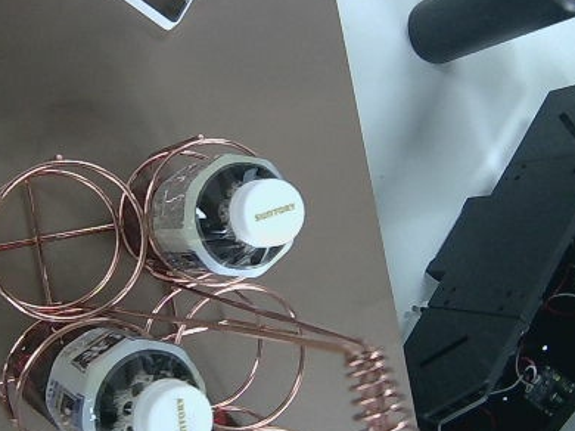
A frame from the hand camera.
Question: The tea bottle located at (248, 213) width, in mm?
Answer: Approx. 69 mm

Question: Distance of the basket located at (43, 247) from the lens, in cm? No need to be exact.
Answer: Approx. 47 cm

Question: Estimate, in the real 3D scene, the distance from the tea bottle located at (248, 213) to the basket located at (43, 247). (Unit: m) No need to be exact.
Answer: Approx. 0.18 m

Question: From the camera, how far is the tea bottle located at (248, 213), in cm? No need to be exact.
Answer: Approx. 36 cm

